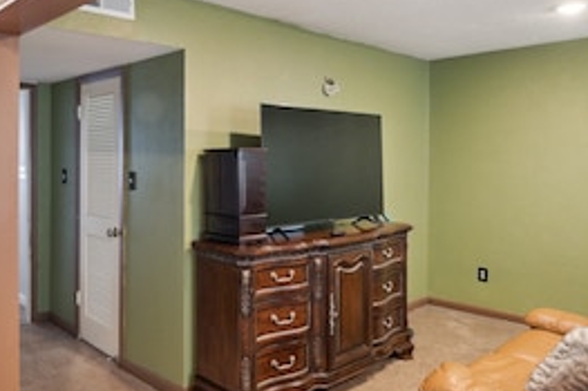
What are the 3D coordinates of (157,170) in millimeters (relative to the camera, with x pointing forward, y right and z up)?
(3090, -876, 164)

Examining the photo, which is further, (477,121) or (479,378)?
(477,121)

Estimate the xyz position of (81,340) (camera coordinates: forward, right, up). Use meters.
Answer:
(3.85, -1.69, -1.12)

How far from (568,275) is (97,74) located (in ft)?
13.0

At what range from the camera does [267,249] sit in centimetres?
281

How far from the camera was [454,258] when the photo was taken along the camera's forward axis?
5.21m

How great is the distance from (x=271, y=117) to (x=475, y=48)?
2.40 meters

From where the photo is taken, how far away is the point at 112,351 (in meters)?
3.50

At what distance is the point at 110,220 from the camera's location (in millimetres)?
3471

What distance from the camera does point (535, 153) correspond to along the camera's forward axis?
15.5 feet

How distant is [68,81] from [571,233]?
416 cm

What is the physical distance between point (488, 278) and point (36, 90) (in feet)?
14.0

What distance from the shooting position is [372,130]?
3865 millimetres

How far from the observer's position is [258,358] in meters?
2.82

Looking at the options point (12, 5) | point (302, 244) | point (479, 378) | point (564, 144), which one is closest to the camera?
point (12, 5)

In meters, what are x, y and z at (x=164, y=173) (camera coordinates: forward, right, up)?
(3.05, -0.82, 0.15)

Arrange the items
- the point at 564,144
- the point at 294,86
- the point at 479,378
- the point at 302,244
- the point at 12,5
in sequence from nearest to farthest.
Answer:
the point at 12,5, the point at 479,378, the point at 302,244, the point at 294,86, the point at 564,144

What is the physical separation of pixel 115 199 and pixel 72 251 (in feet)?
2.78

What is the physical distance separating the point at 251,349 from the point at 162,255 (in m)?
0.79

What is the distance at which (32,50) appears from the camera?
271cm

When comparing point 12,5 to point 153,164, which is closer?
point 12,5

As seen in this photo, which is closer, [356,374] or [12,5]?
[12,5]

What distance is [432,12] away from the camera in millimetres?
3434
